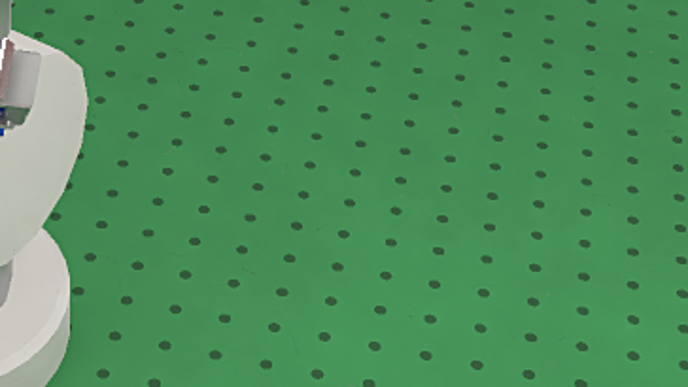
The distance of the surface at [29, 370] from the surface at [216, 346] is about 9.5 cm.
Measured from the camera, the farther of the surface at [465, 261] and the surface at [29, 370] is the surface at [465, 261].
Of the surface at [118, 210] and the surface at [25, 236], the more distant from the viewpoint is the surface at [118, 210].
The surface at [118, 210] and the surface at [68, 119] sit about 15.7 cm from each other.
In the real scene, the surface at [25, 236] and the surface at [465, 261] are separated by 24.1 cm, point to point.
